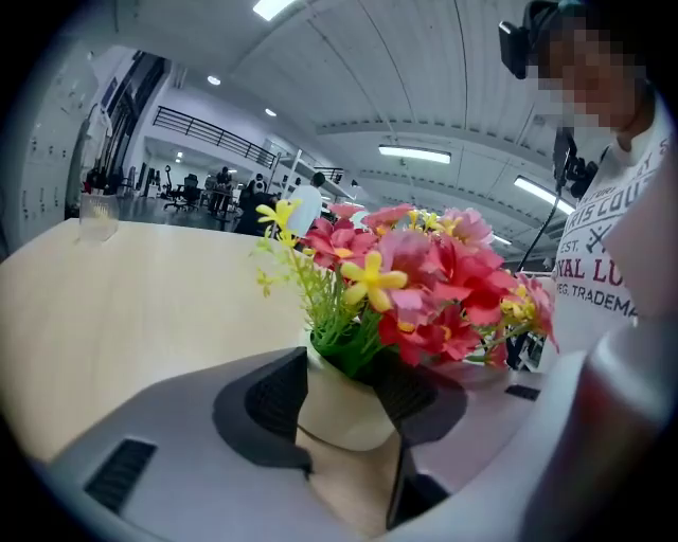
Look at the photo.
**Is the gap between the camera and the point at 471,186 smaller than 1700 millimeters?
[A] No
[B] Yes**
A

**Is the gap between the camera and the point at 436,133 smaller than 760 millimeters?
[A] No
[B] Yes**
A

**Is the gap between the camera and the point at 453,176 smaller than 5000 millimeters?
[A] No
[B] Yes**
B

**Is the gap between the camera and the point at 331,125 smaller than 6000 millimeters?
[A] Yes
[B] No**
A

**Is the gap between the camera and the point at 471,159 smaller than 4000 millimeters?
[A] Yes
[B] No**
A

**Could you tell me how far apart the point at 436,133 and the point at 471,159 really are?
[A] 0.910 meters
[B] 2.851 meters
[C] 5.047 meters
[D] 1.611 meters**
A

